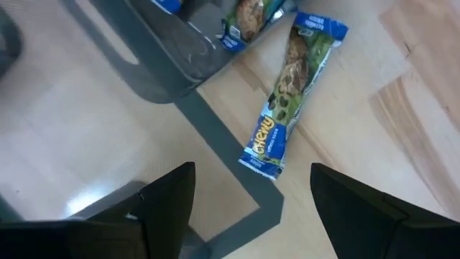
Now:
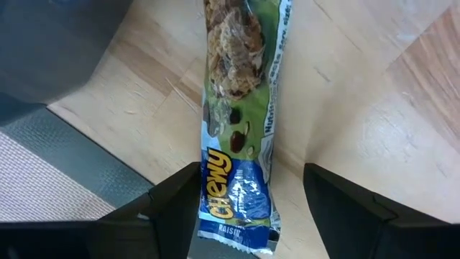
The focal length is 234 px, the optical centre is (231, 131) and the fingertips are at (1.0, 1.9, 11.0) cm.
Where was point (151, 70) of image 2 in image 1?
[250, 78]
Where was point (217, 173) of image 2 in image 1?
[264, 128]
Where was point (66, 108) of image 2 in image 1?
[203, 89]
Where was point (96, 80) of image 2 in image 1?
[222, 77]
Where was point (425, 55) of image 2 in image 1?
[387, 96]
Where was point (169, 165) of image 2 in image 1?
[238, 119]
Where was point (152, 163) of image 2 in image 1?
[231, 117]
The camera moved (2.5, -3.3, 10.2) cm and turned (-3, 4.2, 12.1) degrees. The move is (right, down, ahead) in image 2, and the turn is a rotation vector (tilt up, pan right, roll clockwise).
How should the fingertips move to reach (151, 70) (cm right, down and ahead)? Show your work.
In image 1: (250, 78)
Lens distortion: small
Corrected for the turn = (250, 78) rotated by (3, -4.2, -12.1) degrees = (220, 64)
Parallax in x = 220 - 151 = 69 px
Pixels from centre = 220 - 231 = -11 px
Depth = (focal length × move right - pixels from centre × move ahead) / parallax = (234 × 2.5 - (-11) × 10.2) / 69 = (585 - (-112.2)) / 69 = 697.2 / 69 = 10.1 cm
Right of the camera = (x - centre x) × depth / focal length = (151 - 231) × 10.1 / 234 = -3.5 cm
Down from the camera = (y - centre y) × depth / focal length = (70 - 131) × 10.1 / 234 = -2.6 cm
From the fingertips = (right, down, depth) - fingertips = (-3.5, -2.6, 10.1) - (1.0, 1.9, 11.0) = (-4.5, -4.5, -0.9) cm
If I closed now, would that point be between the fingertips? no
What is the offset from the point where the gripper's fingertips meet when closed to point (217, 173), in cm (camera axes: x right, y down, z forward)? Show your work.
In image 1: (264, 128)
Lens distortion: small
Corrected for the turn = (264, 128) rotated by (3, -4.2, -12.1) degrees = (244, 111)
Parallax in y = 111 - 173 = -62 px
Pixels from centre = 111 - 131 = -20 px
Depth = (focal length × move down - pixels from centre × move ahead) / parallax = (234 × (-3.3) - (-20) × 10.2) / (-62) = (-772.2 - (-204)) / (-62) = -568.2 / (-62) = 9.2 cm
Right of the camera = (x - centre x) × depth / focal length = (217 - 231) × 9.2 / 234 = -0.6 cm
Down from the camera = (y - centre y) × depth / focal length = (173 - 131) × 9.2 / 234 = 1.7 cm
From the fingertips = (right, down, depth) - fingertips = (-0.6, 1.7, 9.2) - (1.0, 1.9, 11.0) = (-1.6, -0.2, -1.8) cm
If I closed now, would that point be between the fingertips? yes
